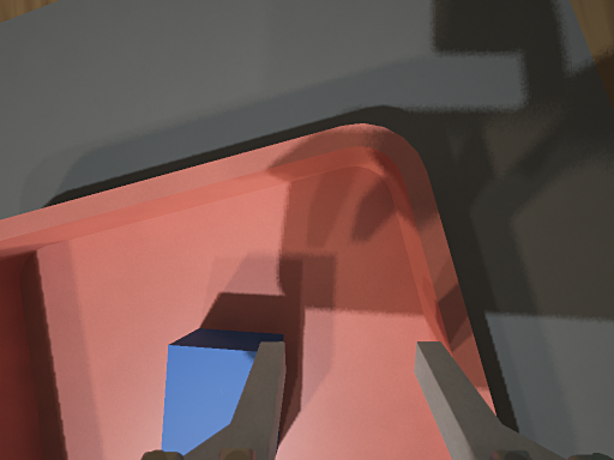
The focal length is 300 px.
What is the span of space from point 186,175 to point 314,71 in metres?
0.075

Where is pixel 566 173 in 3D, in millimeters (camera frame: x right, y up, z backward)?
(104, 23, -121)

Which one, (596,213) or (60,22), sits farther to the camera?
(60,22)

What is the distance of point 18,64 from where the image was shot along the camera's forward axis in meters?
0.152

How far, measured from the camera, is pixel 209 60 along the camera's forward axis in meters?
0.141

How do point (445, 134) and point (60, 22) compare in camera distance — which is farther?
point (60, 22)

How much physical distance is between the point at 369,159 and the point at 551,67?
0.286 ft

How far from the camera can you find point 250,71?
0.453 feet

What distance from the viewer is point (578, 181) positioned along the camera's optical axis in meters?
0.120

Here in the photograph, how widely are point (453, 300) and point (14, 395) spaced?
179 mm

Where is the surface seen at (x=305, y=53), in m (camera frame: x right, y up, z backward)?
(-0.001, 0.080, -0.136)

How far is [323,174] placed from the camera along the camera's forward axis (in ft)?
0.420

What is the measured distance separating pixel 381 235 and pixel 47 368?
16.0 centimetres

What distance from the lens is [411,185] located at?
0.327 ft

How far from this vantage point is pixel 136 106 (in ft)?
0.469

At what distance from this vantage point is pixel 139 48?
14.5 cm
